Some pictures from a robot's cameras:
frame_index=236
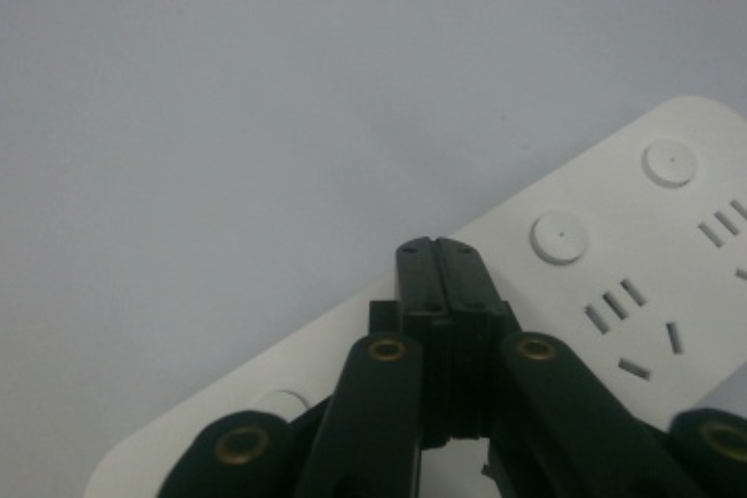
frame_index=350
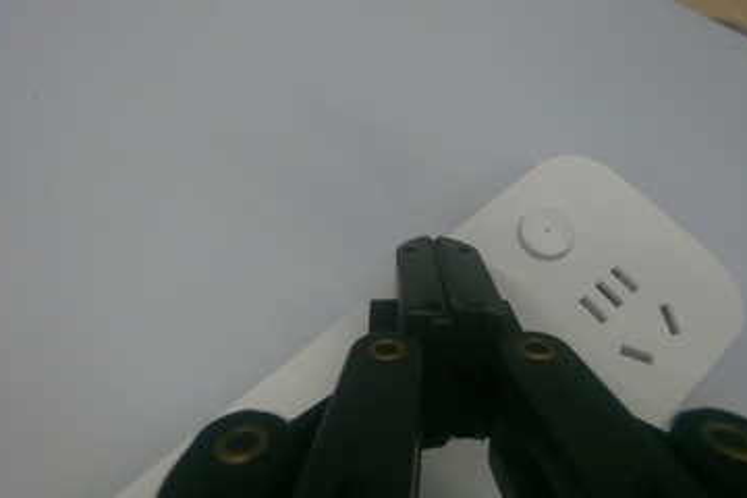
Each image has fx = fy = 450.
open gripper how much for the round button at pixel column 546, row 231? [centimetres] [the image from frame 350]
About 1.4 cm, judging by the image.

